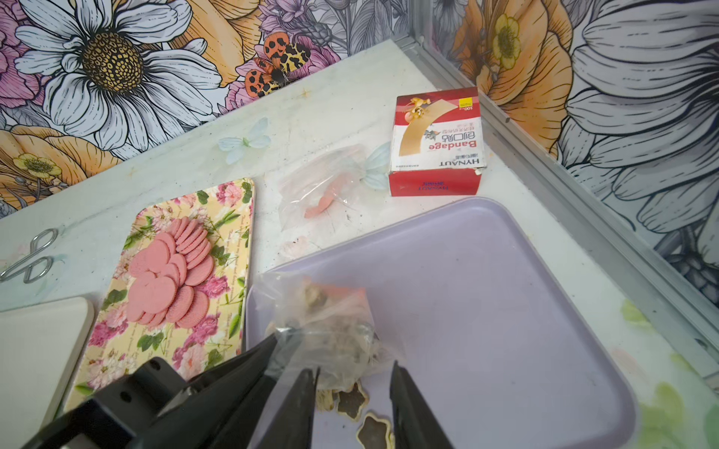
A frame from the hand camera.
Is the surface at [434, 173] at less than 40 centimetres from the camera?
yes
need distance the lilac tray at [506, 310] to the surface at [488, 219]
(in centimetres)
9.4 centimetres
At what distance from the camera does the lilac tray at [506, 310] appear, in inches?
9.4 inches
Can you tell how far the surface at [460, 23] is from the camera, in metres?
0.447 metres
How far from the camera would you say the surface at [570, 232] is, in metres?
0.268 metres
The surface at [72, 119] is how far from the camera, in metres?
0.485 metres
